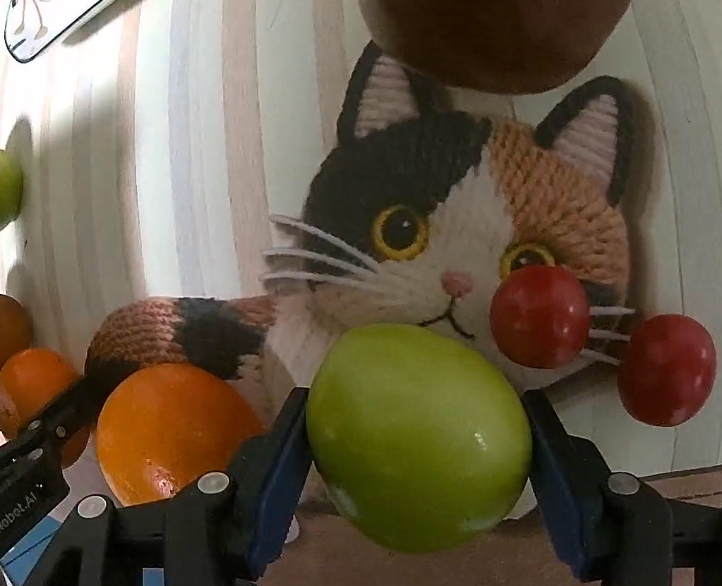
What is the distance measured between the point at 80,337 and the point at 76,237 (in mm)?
51

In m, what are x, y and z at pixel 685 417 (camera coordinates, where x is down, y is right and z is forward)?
(0.034, 0.084, 0.088)

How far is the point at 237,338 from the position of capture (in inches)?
6.11

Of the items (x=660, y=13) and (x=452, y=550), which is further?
(x=452, y=550)

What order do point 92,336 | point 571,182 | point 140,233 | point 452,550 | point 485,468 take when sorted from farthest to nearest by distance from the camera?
1. point 92,336
2. point 140,233
3. point 452,550
4. point 571,182
5. point 485,468

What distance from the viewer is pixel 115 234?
0.172m

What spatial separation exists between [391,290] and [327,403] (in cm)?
4.7

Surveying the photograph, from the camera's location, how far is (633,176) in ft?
0.337

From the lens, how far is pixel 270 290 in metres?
0.147

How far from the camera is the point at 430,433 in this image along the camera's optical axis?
0.278 feet

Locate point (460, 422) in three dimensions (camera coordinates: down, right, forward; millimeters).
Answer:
(27, 20, 85)

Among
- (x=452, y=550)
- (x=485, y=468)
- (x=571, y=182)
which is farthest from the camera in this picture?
(x=452, y=550)

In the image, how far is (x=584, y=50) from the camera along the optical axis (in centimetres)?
7.4

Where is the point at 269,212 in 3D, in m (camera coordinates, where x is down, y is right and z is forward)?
(-0.027, -0.031, 0.143)

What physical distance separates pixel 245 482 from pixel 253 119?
11.6 cm

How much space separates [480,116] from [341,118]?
0.043 m

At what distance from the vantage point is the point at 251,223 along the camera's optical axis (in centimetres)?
14.6

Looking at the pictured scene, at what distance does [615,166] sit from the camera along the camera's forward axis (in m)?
0.104

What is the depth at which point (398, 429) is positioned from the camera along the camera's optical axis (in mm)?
86

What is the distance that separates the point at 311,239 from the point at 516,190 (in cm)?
6.5

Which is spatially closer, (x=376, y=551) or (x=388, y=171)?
(x=388, y=171)

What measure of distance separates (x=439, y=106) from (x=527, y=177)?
33 mm

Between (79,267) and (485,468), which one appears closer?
(485,468)
